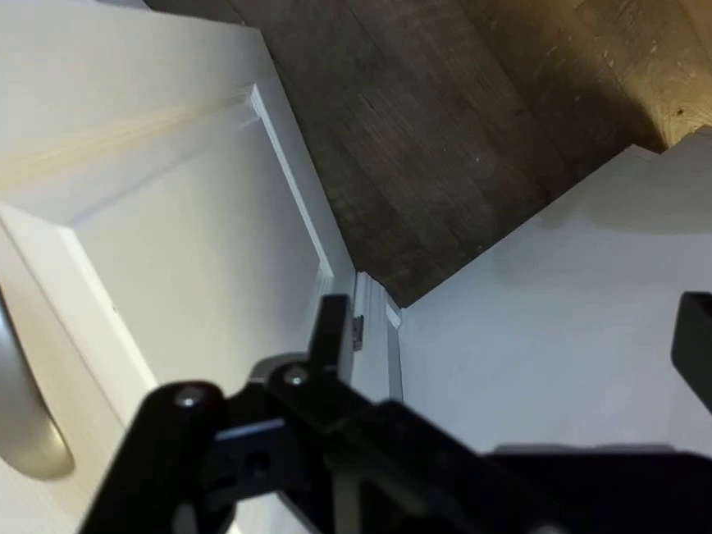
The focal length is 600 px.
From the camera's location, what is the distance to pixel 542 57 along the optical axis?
1016 millimetres

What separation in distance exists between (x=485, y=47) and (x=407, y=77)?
0.142m

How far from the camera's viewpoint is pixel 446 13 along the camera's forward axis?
3.275 feet

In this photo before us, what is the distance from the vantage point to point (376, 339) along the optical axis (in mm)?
939

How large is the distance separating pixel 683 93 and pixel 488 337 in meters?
0.589

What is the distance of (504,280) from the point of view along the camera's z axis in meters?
0.984

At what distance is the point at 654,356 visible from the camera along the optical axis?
611mm

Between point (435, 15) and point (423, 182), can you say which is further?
point (423, 182)

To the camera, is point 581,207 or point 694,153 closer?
point 694,153

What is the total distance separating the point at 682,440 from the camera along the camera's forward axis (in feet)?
1.653

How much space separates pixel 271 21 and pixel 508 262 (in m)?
0.568

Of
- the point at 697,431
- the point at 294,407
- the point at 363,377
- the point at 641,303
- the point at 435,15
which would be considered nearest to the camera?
the point at 294,407

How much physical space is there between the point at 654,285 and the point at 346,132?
23.08 inches

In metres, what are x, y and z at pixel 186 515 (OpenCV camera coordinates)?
(-0.023, 0.034, 0.086)

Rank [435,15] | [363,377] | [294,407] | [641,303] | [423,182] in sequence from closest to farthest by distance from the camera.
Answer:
1. [294,407]
2. [641,303]
3. [363,377]
4. [435,15]
5. [423,182]

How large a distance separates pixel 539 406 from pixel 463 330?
0.278 metres

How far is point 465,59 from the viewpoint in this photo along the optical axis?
1.022 meters

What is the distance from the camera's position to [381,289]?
1.141m

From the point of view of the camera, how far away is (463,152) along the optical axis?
1.074 meters

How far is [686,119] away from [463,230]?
447 mm

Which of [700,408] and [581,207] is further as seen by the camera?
[581,207]

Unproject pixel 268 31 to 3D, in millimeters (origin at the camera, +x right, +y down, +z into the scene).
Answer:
(-144, -393, 1018)

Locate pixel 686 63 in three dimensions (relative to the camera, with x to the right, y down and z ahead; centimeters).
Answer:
(58.2, -35.8, 101.3)
